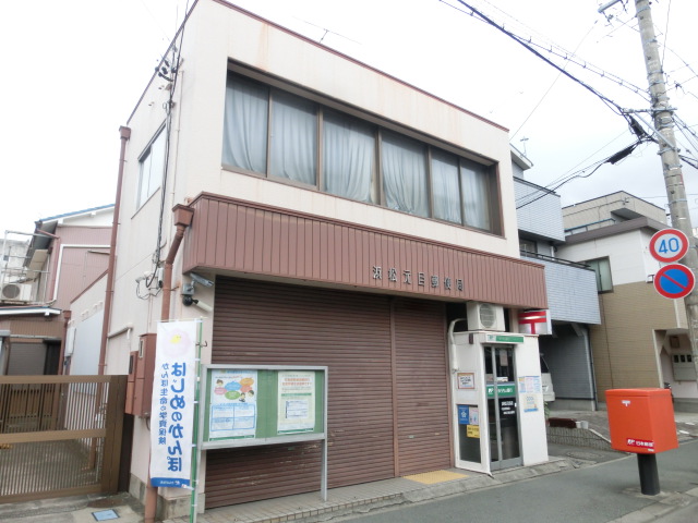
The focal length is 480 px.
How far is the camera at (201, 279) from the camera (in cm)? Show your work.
Opposite edges: (188, 274), (213, 285)
Physical span ≈ 33.0 cm
Span in pixels = √((213 − 188)² + (285 − 274)²) = 27 px
Distance = focal length × physical span ÷ span in pixels = 480 × 33.0 ÷ 27 = 586.7 cm
